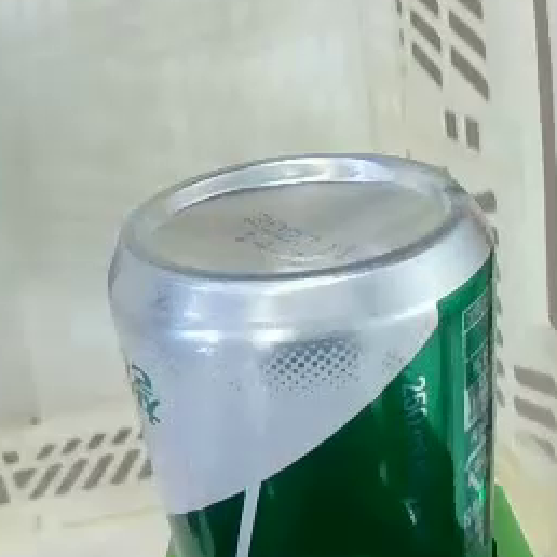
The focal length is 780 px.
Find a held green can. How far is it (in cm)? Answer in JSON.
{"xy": [318, 417], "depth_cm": 8.3}
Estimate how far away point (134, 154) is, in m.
0.326
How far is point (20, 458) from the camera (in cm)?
32.0
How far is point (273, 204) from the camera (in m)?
0.102
